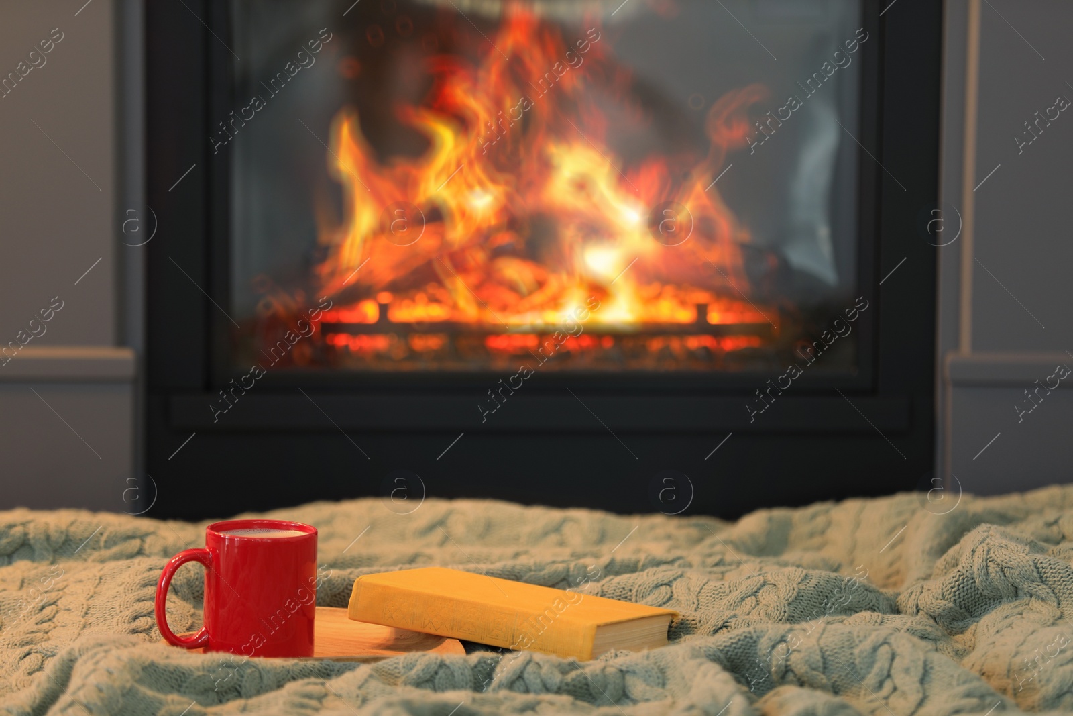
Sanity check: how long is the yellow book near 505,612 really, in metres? 0.238 m
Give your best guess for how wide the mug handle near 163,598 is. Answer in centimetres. 4.0 cm
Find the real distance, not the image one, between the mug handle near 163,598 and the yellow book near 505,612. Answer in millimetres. 246 mm
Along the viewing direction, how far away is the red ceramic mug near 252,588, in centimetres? 96.6 cm
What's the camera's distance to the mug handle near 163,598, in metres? 0.971 m
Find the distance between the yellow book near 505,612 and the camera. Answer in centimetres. 100.3 cm
